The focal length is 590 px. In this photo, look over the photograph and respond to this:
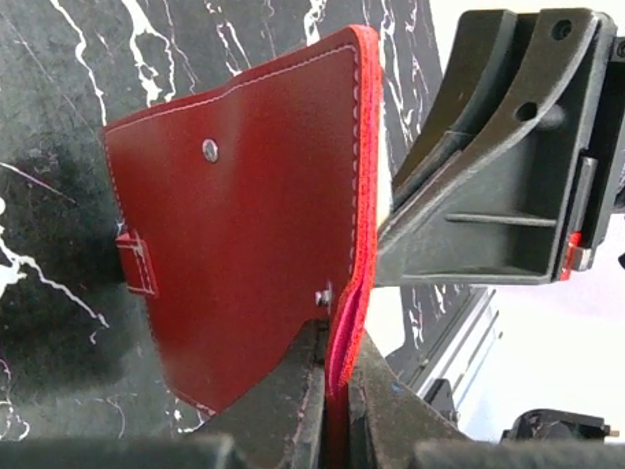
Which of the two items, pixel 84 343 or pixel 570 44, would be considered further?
pixel 84 343

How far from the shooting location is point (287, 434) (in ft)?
0.26

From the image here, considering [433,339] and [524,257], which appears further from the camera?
[433,339]

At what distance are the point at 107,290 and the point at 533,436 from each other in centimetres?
32.6

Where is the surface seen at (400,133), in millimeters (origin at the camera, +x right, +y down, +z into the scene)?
(76, -85, 505)

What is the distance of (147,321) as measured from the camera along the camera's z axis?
25.8 centimetres

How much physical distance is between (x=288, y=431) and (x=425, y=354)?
18.13 inches

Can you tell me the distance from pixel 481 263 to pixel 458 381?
1.300 feet

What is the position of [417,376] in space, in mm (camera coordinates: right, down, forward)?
(91, 123, 503)

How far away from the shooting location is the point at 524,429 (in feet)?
1.40

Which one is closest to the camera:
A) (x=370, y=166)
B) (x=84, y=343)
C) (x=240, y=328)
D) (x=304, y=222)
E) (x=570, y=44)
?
(x=370, y=166)

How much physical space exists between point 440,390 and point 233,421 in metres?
0.48

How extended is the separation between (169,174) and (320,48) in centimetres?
9.0

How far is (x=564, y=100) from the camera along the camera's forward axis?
0.21 meters

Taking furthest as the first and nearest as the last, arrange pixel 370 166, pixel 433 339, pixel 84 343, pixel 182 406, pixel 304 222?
pixel 433 339 > pixel 182 406 > pixel 84 343 > pixel 304 222 > pixel 370 166

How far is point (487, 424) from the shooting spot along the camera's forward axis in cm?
65.2

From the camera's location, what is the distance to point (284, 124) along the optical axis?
124mm

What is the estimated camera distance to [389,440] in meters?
0.08

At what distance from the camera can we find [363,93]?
0.323 feet

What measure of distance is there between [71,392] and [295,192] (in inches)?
5.88

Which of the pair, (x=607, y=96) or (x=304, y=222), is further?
(x=607, y=96)

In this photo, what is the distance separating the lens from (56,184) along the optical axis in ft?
0.75

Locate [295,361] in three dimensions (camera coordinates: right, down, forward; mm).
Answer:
(-3, 25, 114)
